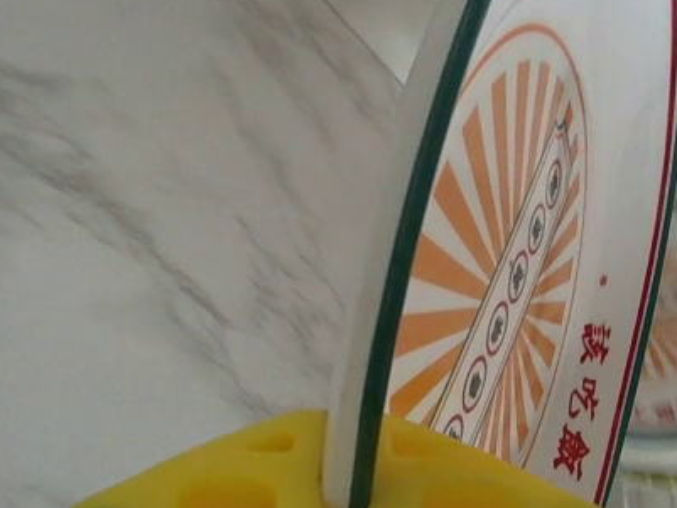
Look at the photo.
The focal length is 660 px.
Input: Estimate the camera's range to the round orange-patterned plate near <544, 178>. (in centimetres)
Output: 15.8 centimetres
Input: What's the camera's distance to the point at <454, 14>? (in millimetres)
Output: 73 millimetres
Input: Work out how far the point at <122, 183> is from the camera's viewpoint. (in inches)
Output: 10.9 inches
